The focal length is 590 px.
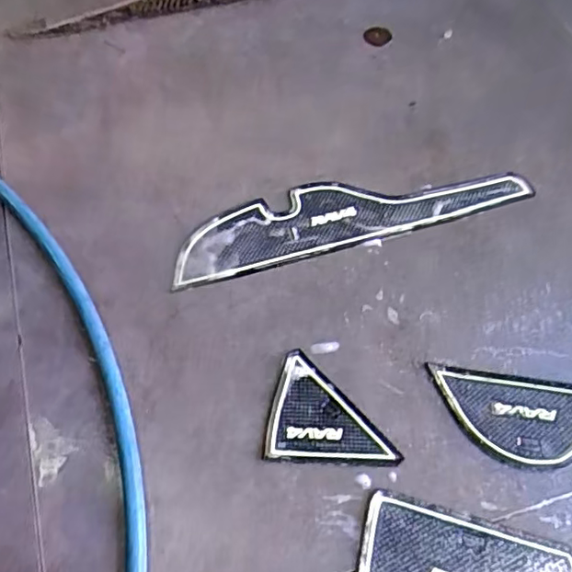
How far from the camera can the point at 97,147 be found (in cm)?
56.2

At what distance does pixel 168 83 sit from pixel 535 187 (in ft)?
1.25

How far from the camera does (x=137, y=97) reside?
0.60 metres

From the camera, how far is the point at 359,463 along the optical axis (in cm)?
41.7

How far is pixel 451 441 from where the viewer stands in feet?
1.40

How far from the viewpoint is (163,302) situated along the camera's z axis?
1.581 feet

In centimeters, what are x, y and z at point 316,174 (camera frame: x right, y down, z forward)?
(2.8, -10.2, 54.2)

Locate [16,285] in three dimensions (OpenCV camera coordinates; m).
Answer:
(-0.223, 0.000, 0.487)

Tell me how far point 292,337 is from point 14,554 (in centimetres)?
24.3

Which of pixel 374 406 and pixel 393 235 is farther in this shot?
pixel 393 235

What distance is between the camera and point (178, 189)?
1.746 feet

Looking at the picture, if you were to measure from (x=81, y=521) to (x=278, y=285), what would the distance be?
0.23 m

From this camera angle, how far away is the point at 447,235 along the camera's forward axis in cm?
51.5

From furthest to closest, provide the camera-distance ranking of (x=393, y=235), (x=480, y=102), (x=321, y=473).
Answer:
(x=480, y=102) > (x=393, y=235) > (x=321, y=473)

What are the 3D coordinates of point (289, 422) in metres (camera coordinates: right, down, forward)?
(0.002, 0.100, 0.431)

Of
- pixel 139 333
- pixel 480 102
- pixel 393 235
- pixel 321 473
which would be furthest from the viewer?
pixel 480 102

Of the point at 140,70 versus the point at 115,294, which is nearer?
the point at 115,294

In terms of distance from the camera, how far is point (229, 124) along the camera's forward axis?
582mm

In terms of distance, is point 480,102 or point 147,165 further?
point 480,102

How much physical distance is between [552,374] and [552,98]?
0.30 meters

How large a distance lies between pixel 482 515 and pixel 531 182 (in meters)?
0.30

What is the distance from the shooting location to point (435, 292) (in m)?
0.48

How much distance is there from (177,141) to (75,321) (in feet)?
0.66
